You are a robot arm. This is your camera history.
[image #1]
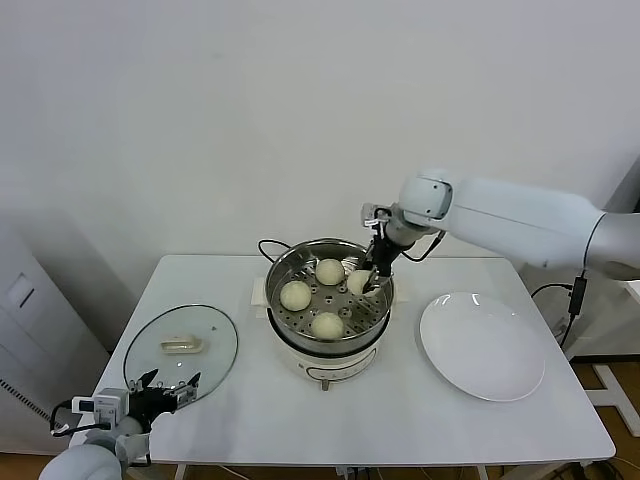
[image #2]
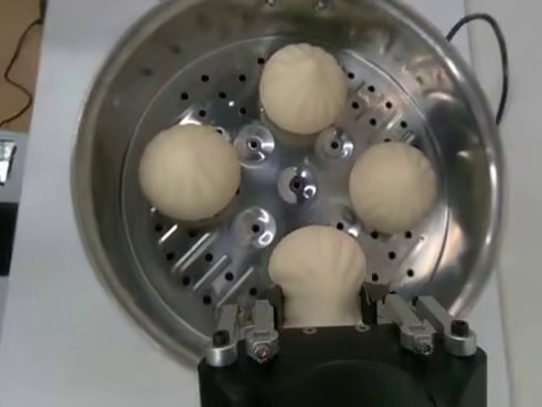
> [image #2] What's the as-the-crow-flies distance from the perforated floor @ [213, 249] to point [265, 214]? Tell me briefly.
Straight-line distance, the perforated floor @ [213, 249] to point [265, 214]: 0.050 metres.
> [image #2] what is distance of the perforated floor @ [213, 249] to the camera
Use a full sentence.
The perforated floor @ [213, 249] is at a depth of 0.296 metres.
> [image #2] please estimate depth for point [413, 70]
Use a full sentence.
Point [413, 70] is at a depth of 0.300 metres.
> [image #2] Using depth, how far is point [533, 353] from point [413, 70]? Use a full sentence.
The distance separating point [533, 353] and point [413, 70] is roughly 0.382 metres.
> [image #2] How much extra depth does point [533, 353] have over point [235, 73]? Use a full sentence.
The range offset of point [533, 353] beyond point [235, 73] is 0.096 metres.
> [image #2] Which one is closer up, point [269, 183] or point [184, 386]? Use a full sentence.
Between point [269, 183] and point [184, 386], the one closer to the camera is point [269, 183].
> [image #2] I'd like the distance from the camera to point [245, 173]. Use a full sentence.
The distance from the camera to point [245, 173] is 0.310 metres.
